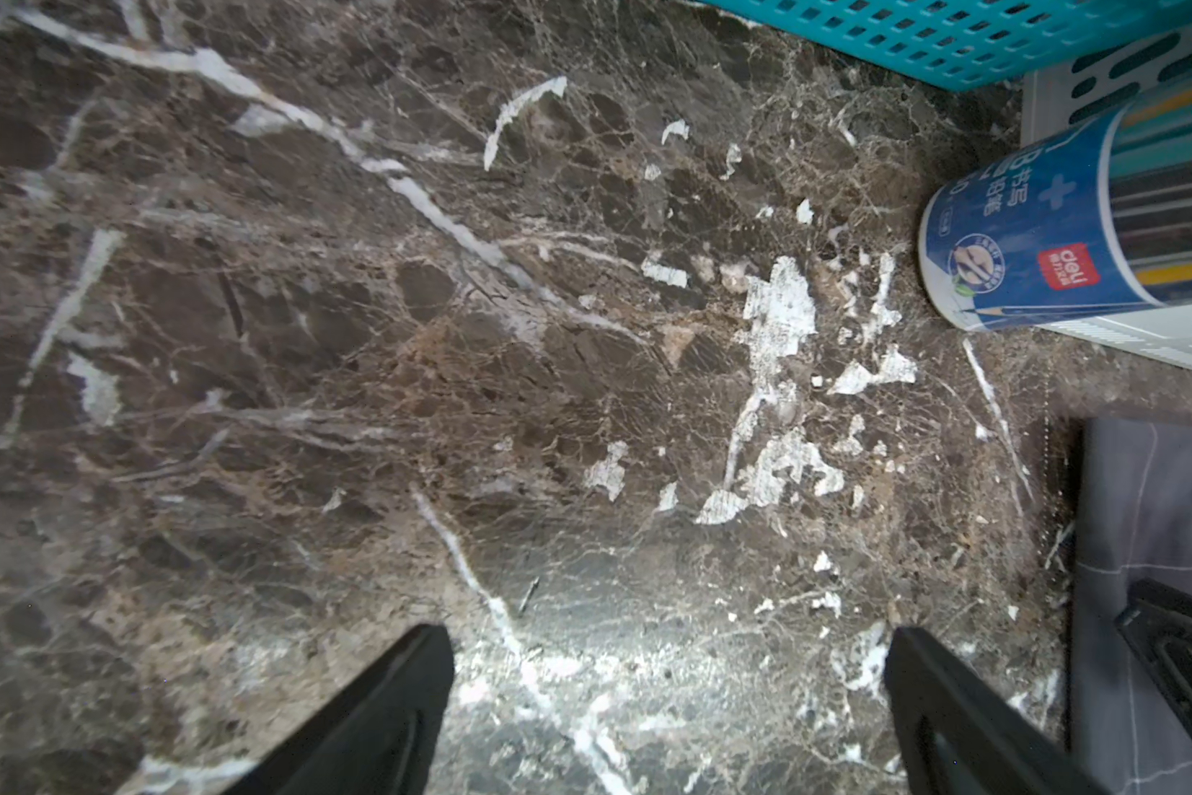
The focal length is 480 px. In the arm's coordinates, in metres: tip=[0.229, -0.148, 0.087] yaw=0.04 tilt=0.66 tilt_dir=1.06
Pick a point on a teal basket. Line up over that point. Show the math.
Teal basket: at (959, 15)
Where the gripper would land: (585, 553)
Gap right in the picture ≈ 0.121 m
Gap up in the picture ≈ 0.177 m
Picture right, in the arm's axes = (cos(yaw), sin(yaw)) = (cos(0.04), sin(0.04)) = (0.999, 0.040)
Picture up, in the arm's axes = (-sin(yaw), cos(yaw)) = (-0.040, 0.999)
Move = gap right · picture right + gap up · picture up = 0.121 · (0.999, 0.040) + 0.177 · (-0.040, 0.999) = (0.114, 0.182) m
New position = tip + move = (0.229, -0.148) + (0.114, 0.182) = (0.343, 0.034) m
Length of the move = √(0.114² + 0.182²) = 0.215 m
Lined up to begin with (within 0.02 m)? 0.215 ≥ 0.02, so no
